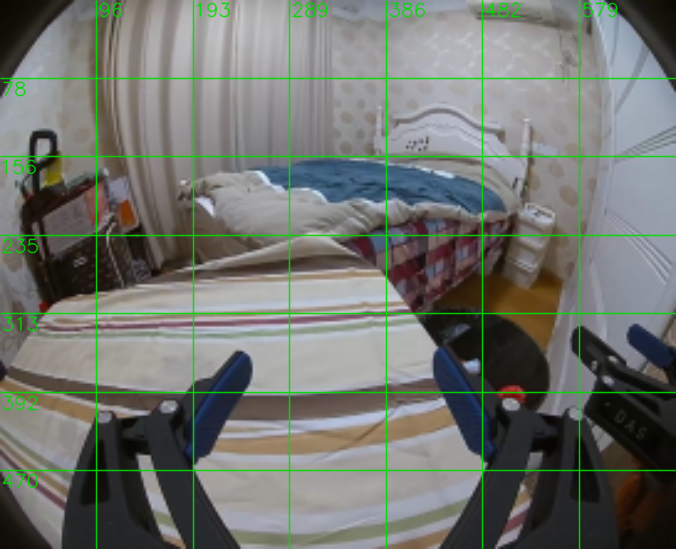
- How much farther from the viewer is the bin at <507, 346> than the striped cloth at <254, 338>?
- Roughly 0.116 m
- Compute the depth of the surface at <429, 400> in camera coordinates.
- Roughly 0.229 m
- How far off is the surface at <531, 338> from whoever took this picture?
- Roughly 0.388 m
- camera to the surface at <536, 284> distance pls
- Roughly 1.603 m
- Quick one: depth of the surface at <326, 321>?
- Roughly 0.335 m
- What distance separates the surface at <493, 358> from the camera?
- Roughly 0.432 m
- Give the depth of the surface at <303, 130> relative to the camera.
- Roughly 2.078 m
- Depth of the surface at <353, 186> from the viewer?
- Roughly 0.812 m
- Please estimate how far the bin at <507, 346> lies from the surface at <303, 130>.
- Roughly 2.355 m
